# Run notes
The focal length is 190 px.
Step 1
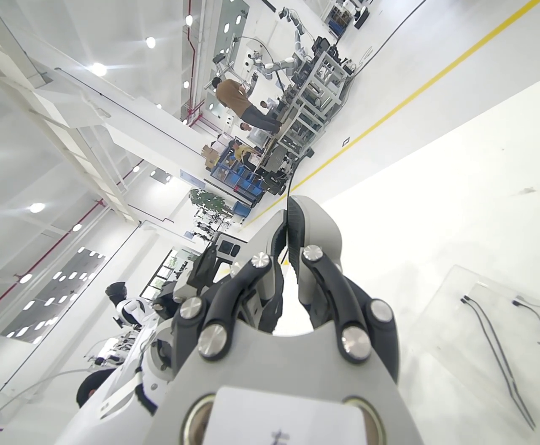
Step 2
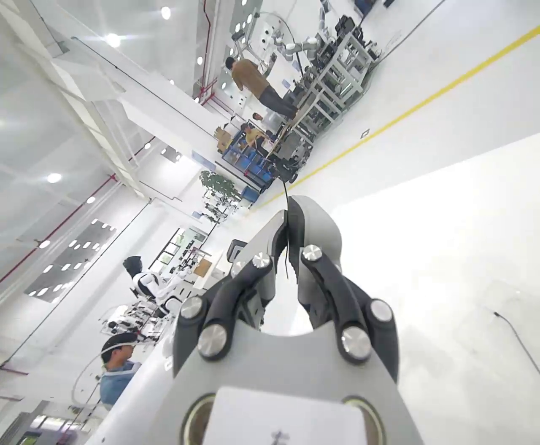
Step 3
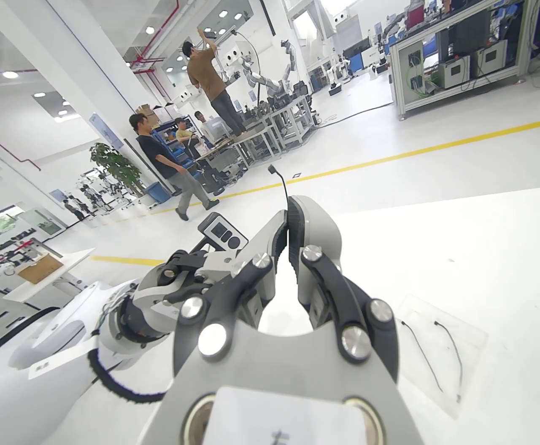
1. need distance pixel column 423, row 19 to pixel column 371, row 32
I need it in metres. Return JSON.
{"answer_m": 3.19}
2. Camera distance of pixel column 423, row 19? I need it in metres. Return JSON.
{"answer_m": 2.32}
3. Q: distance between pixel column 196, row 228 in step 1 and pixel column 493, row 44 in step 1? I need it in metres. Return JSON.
{"answer_m": 7.03}
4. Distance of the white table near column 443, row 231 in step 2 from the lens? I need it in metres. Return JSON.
{"answer_m": 0.36}
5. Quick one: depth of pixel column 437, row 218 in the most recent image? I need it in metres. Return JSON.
{"answer_m": 0.43}
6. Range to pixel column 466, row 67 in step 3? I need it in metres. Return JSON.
{"answer_m": 2.28}
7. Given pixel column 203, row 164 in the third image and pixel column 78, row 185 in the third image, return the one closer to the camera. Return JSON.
{"answer": "pixel column 203, row 164 in the third image"}
